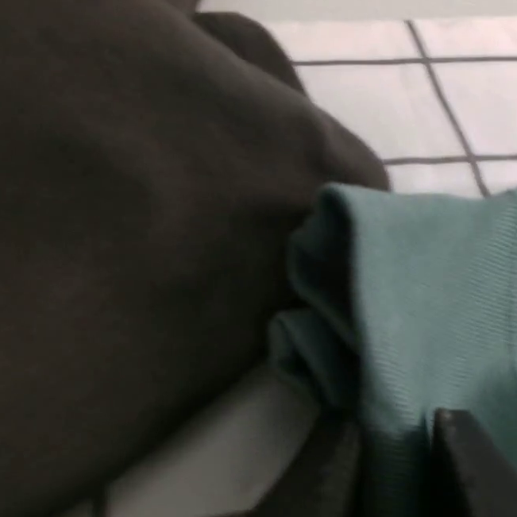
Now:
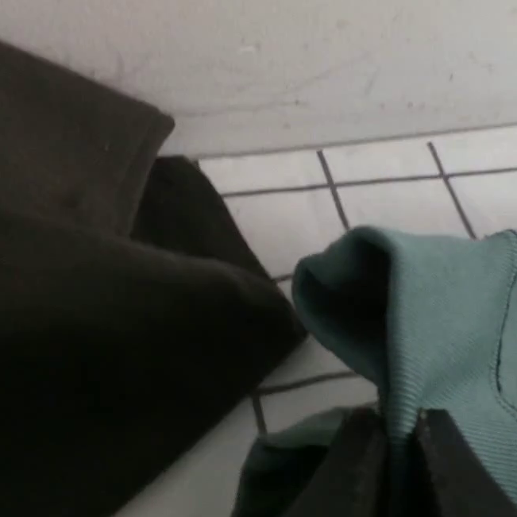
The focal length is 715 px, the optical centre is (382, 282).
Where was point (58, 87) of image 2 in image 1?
out of view
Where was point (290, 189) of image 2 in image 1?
[374, 61]
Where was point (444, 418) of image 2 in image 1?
on the gripper
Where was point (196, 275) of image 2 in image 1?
[270, 99]
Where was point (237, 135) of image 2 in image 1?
out of view
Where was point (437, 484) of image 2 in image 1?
on the gripper
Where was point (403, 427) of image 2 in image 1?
on the gripper
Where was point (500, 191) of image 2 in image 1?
out of view
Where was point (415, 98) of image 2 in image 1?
out of view
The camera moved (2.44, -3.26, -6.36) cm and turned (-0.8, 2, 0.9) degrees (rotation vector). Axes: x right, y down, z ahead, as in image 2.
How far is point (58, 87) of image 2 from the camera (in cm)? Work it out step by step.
In image 1: out of view, so can't triangulate
Depth by eye: about 20.6 cm
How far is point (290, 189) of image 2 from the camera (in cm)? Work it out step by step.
In image 1: (374, 61)
Lens distortion: small
With the camera's turn undone = (374, 61) rotated by (0.8, -2, -0.9) degrees = (345, 50)
Parallax in y = 50 - 189 = -139 px
Pixels from centre = 50 - 282 = -232 px
Depth = (focal length * move down - pixels from centre * move ahead) / parallax = (715 * (-3.26) - (-232) * (-6.36)) / (-139) = (-2330.9 - 1475.52) / (-139) = -3806.42 / (-139) = 27.4 cm
